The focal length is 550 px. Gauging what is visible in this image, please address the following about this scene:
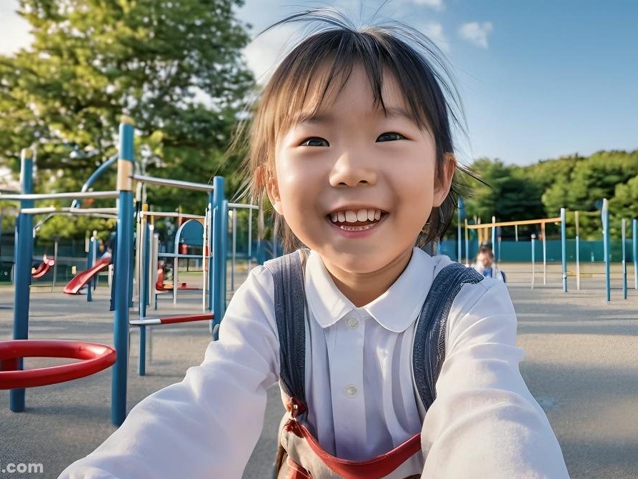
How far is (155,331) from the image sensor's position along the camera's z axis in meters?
3.96

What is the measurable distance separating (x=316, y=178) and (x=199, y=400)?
29cm

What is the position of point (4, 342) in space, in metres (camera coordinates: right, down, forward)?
(-0.65, 0.21, 1.20)

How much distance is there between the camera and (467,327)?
25.8 inches

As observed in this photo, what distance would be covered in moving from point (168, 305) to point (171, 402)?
5188 mm

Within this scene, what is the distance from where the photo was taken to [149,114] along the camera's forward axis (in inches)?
446

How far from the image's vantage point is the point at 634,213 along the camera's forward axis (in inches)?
844

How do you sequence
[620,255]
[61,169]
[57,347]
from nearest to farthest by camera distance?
[57,347] → [61,169] → [620,255]

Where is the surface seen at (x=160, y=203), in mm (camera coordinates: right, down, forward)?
(-3048, -698, 10955)

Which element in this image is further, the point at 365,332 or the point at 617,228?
the point at 617,228

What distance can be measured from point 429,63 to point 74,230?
37.0ft

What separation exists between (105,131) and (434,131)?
11.4 m

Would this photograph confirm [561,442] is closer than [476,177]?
No

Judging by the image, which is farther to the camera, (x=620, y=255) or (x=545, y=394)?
(x=620, y=255)

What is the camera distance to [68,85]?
10678 mm

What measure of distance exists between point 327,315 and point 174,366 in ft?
6.63

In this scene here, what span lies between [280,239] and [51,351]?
542mm

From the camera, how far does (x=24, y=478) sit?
1.33m

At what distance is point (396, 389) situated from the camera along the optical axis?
695 mm

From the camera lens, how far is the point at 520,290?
7659 millimetres

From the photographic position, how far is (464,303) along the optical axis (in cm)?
69

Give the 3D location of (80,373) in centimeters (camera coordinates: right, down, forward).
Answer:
(-43, 24, 103)

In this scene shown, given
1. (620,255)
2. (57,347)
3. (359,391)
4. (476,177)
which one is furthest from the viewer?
(620,255)
